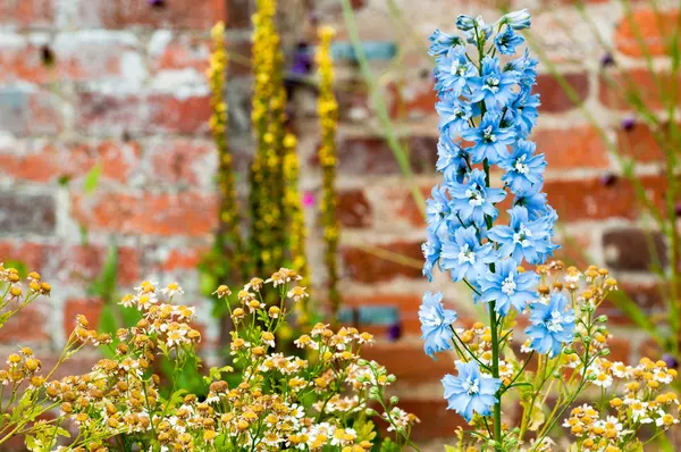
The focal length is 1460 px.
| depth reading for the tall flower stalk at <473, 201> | 4.5ft |
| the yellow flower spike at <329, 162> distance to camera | 7.4ft |
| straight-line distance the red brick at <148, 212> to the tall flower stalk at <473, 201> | 3.0ft |
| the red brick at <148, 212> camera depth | 7.2ft |
